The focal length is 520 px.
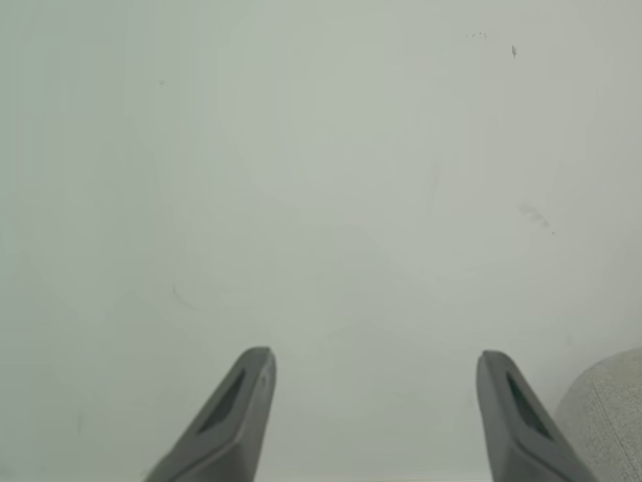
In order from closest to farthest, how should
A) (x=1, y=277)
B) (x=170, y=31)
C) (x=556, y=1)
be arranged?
(x=556, y=1) < (x=170, y=31) < (x=1, y=277)

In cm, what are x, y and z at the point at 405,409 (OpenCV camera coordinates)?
(10.7, 22.0, 64.3)

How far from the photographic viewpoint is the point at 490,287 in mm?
576

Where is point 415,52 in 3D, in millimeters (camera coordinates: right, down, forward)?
(93, -182, 531)

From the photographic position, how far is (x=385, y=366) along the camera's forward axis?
63.1 cm

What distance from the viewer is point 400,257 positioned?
58.8cm

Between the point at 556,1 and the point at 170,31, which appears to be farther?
the point at 170,31

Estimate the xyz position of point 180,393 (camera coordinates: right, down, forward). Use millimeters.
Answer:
(-195, 210, 703)

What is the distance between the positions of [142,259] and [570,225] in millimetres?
500

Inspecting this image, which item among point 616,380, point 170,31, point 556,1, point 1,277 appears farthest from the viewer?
point 1,277

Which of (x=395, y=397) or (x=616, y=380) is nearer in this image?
(x=616, y=380)

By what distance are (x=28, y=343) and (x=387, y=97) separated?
0.572 meters

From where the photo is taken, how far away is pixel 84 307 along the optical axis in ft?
2.267

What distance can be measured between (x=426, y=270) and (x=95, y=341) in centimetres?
44.7

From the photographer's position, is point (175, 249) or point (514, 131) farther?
point (175, 249)

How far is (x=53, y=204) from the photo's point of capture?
657 millimetres

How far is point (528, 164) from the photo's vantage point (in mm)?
533

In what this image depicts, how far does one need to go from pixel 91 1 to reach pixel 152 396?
46.9 centimetres

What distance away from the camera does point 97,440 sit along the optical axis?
755 mm

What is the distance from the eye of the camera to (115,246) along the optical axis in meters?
0.657

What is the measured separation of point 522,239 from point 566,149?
0.334 ft

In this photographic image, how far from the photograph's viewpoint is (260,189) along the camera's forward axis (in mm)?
601

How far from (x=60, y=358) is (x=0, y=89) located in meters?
0.336
